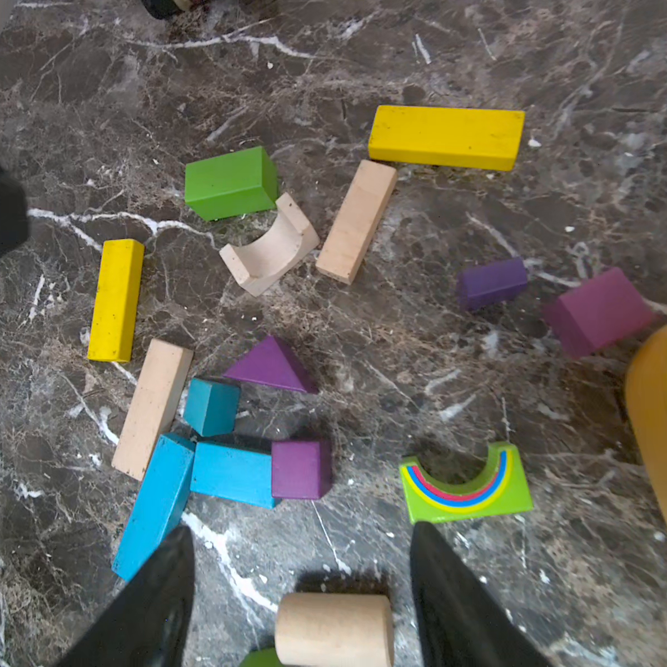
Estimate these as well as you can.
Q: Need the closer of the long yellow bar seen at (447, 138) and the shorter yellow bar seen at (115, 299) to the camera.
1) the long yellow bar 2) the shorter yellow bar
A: 1
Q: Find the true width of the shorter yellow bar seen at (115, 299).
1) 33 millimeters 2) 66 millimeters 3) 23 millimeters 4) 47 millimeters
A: 1
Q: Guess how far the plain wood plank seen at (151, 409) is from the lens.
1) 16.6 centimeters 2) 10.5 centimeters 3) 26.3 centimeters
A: 3
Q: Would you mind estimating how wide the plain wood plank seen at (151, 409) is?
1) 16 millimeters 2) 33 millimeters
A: 2
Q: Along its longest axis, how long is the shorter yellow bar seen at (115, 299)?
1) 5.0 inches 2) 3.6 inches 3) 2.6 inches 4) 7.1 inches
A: 2
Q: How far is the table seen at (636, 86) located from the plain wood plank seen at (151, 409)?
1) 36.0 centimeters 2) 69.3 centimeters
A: 1
